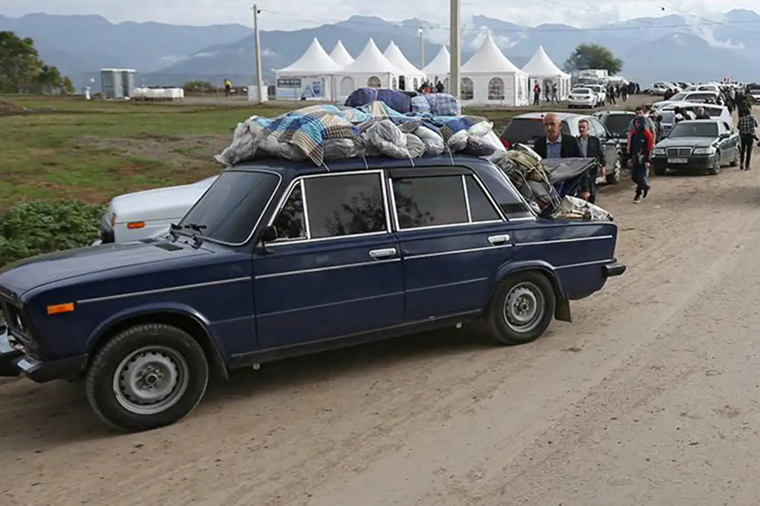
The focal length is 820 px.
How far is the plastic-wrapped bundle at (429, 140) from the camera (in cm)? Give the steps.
Opposite edges: (422, 125), (439, 154)
Real size ≈ 27.9 cm
Size in pixels = sqrt((439 - 422)^2 + (154 - 125)^2) = 34 px
Distance = focal length * real size / size in pixels = 820 * 27.9 / 34 = 672.9 cm
